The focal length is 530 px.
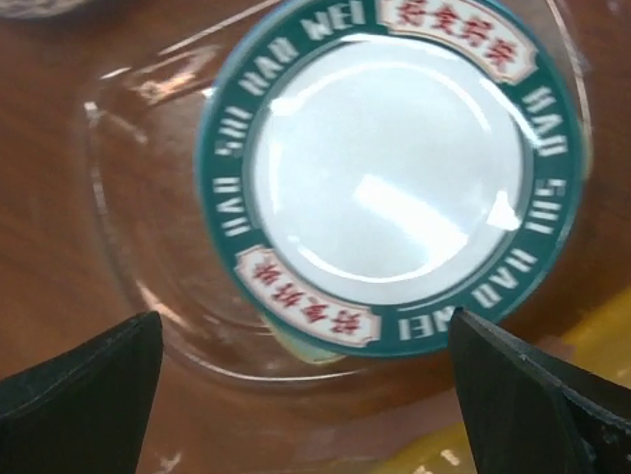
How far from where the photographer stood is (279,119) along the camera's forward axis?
31.5cm

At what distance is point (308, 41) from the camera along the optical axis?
0.301m

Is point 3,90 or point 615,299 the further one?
point 3,90

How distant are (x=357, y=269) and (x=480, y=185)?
81mm

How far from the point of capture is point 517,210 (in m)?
0.273

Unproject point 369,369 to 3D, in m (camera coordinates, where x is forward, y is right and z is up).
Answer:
(0.341, 0.035, -0.086)

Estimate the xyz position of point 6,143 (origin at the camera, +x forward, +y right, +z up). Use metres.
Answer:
(0.415, -0.245, 0.074)

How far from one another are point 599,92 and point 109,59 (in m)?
0.340

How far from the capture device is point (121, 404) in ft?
0.381

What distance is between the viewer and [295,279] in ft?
0.984

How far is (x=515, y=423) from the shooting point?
0.327 ft

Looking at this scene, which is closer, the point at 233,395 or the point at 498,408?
the point at 498,408

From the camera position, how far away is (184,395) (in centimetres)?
36.7

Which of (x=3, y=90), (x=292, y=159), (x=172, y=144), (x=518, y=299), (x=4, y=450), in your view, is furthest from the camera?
(x=3, y=90)

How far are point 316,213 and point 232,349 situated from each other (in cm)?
12.1

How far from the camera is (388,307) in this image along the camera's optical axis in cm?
28.5

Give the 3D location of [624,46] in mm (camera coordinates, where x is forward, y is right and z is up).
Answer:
(326, 188, 116)

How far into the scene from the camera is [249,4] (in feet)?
1.246

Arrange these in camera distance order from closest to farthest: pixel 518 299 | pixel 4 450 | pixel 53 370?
pixel 4 450
pixel 53 370
pixel 518 299

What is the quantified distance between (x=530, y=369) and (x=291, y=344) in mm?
258

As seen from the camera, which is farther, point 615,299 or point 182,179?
point 182,179

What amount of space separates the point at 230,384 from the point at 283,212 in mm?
132

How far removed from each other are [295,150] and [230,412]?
0.184 metres
